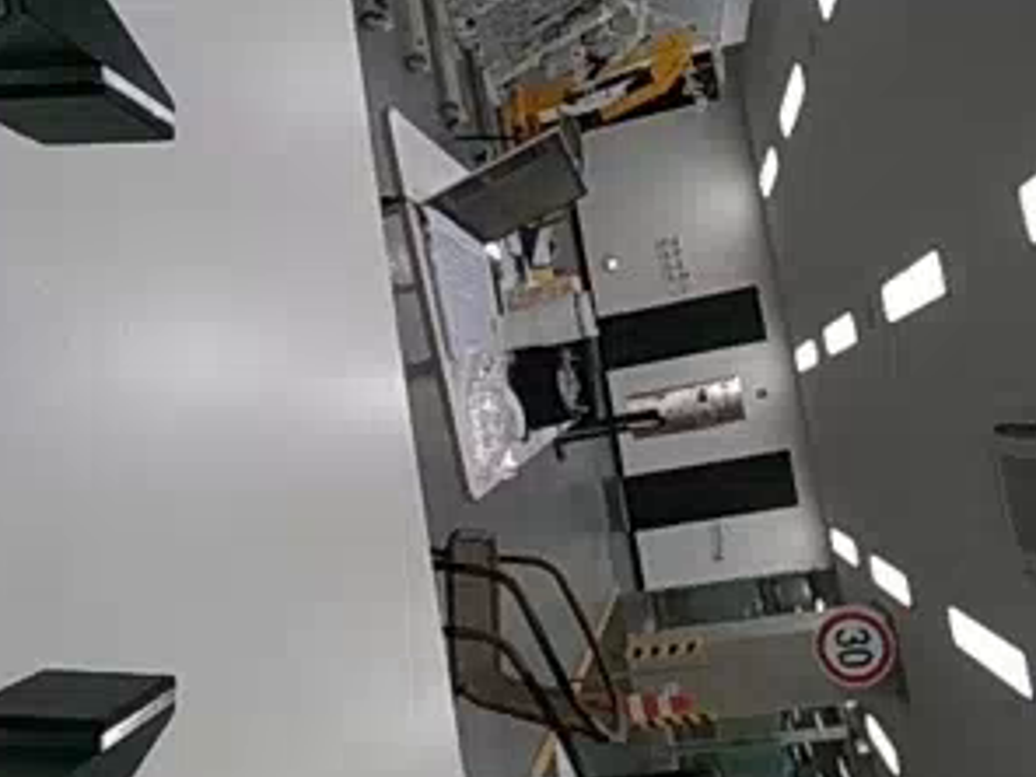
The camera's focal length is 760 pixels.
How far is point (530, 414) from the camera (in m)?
1.607
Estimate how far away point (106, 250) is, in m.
0.328
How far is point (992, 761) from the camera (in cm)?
511.7
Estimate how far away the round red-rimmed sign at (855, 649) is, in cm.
455.1
